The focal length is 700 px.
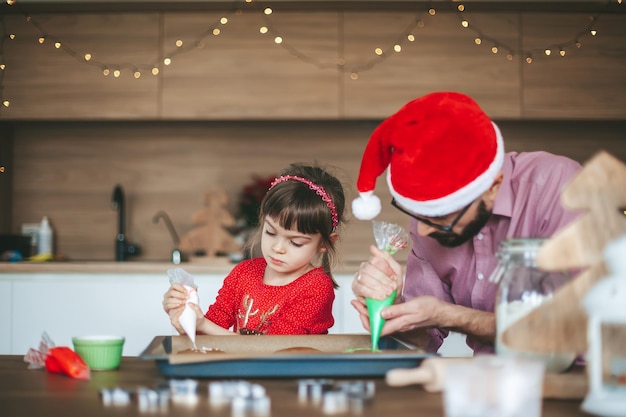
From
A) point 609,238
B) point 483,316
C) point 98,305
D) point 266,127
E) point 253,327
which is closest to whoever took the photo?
point 609,238

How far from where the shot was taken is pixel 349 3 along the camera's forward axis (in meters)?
3.30

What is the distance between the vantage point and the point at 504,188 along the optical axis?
1515mm

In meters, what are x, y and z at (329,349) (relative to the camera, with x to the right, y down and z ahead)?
(0.03, 0.27, 1.33)

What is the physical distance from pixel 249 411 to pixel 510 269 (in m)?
0.41

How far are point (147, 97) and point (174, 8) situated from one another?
440 mm

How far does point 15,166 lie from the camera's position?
3709mm

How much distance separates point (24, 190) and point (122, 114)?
0.78 metres

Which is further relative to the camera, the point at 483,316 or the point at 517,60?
the point at 517,60

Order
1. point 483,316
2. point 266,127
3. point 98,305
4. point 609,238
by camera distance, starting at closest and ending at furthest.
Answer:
point 609,238 → point 483,316 → point 98,305 → point 266,127

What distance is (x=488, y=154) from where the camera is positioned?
132 cm

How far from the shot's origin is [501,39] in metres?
3.35

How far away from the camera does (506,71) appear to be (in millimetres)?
3346

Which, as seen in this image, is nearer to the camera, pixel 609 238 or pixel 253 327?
pixel 609 238

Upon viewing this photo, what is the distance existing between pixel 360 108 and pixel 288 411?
2610 millimetres

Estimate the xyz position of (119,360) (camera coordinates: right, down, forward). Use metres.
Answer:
(-0.33, 0.26, 1.20)

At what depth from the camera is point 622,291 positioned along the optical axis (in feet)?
2.47

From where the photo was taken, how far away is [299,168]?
6.66 ft

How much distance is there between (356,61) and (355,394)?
261cm

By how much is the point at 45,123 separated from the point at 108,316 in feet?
3.99

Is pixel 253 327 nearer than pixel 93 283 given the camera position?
Yes

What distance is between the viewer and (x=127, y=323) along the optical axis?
9.98 feet

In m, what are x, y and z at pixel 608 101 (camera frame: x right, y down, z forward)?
(1.41, -0.51, 3.36)
